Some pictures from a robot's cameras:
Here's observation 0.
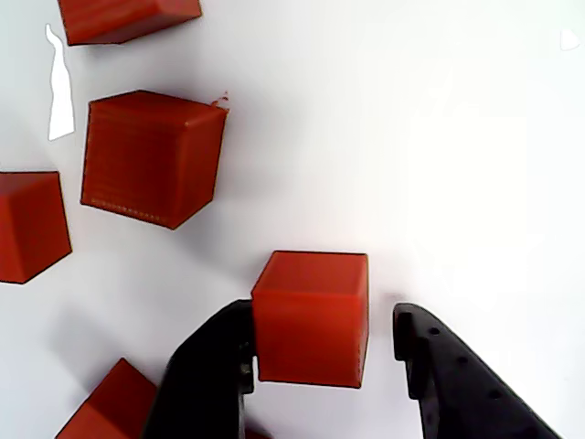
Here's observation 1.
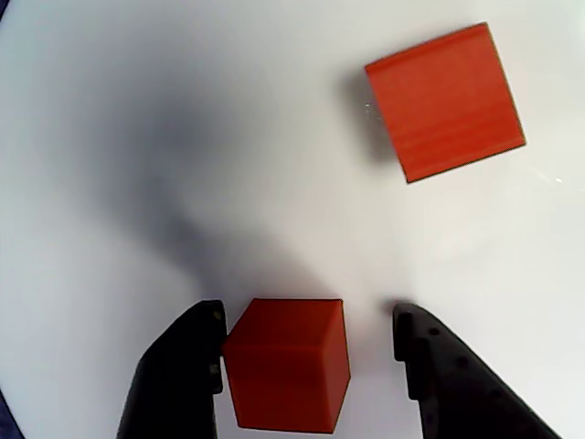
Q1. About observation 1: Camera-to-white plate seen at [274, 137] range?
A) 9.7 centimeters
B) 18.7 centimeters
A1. A

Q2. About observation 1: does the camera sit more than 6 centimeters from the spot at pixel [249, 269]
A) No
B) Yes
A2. B

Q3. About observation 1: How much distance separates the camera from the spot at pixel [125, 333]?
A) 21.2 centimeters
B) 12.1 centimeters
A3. B

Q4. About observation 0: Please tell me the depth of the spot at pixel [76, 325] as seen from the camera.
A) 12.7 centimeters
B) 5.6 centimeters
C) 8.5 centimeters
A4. A

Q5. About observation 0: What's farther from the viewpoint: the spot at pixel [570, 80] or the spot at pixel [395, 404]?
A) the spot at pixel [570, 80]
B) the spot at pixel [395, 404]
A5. B

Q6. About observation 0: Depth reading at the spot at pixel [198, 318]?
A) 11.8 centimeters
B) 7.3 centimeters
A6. A

